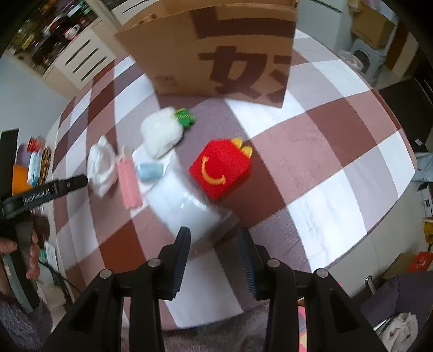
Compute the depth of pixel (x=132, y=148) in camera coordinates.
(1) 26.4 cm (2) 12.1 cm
(1)
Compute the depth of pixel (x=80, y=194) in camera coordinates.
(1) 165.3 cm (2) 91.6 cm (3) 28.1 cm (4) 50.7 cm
(3)
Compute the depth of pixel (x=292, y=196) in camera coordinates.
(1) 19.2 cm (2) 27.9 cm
(1)
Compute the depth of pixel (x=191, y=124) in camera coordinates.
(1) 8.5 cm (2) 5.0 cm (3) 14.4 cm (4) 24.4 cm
(4)
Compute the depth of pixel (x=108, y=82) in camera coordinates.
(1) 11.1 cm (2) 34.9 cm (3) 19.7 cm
(2)
